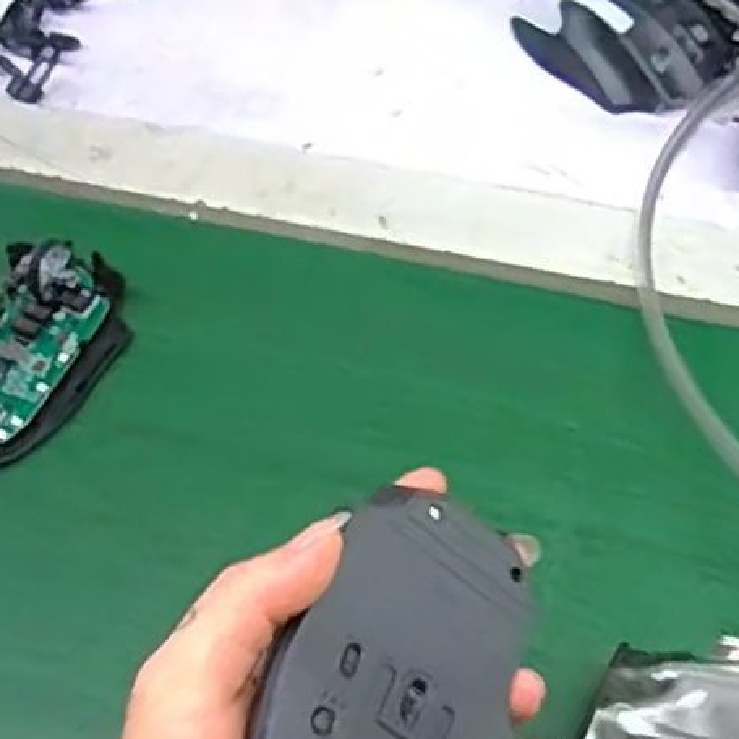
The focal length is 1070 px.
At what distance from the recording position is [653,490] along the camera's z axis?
435 mm

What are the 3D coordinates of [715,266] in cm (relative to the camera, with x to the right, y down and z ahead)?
(15.4, -4.4, 49.4)

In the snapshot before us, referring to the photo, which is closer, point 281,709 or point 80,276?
point 281,709

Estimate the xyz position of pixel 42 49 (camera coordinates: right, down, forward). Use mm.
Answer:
(-174, -166, 604)

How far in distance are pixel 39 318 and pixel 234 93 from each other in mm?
173

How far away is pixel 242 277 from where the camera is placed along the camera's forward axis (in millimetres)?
505

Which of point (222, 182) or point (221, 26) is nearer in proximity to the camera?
point (222, 182)

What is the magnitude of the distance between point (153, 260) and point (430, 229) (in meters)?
0.13

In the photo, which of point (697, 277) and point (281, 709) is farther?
point (697, 277)

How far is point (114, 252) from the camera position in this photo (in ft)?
1.68

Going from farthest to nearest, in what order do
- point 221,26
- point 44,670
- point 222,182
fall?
point 221,26
point 222,182
point 44,670

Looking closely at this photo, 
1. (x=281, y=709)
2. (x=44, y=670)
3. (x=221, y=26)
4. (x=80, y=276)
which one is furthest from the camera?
(x=221, y=26)

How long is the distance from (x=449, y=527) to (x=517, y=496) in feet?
0.45

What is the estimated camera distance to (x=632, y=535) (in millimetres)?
422

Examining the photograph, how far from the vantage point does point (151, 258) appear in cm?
51.4

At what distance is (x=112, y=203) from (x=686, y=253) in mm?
271

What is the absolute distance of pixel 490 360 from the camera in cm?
47.1

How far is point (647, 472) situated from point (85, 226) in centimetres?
28.4

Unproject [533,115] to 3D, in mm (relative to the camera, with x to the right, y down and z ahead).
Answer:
(83, -125, 571)

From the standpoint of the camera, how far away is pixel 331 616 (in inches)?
10.48

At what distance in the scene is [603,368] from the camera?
47.3 cm

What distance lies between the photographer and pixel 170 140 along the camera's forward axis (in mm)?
560
